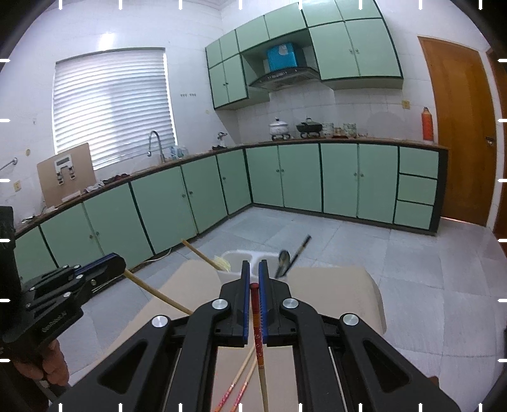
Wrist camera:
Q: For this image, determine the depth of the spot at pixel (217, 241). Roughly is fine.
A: Relative to the camera, the spot at pixel (217, 241) sits at a depth of 1.8 m.
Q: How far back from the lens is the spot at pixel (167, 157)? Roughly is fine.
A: Seen from the camera, the spot at pixel (167, 157) lies at a depth of 2.1 m.
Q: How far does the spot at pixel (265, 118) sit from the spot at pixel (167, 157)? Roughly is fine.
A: The distance from the spot at pixel (167, 157) to the spot at pixel (265, 118) is 1.4 m.
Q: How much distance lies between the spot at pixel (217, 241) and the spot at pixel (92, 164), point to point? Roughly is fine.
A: The spot at pixel (217, 241) and the spot at pixel (92, 164) are 1.4 m apart.
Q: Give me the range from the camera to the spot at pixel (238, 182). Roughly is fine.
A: The camera is separated from the spot at pixel (238, 182) by 2.3 m.
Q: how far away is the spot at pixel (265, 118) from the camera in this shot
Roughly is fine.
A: The spot at pixel (265, 118) appears at a camera distance of 2.5 m.
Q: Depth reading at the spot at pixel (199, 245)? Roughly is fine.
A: Along the camera's viewing axis, the spot at pixel (199, 245) is 1.8 m out.
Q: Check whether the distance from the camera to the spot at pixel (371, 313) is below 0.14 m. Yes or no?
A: No.
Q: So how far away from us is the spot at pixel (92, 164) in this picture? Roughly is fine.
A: The distance between the lens and the spot at pixel (92, 164) is 1.2 m.
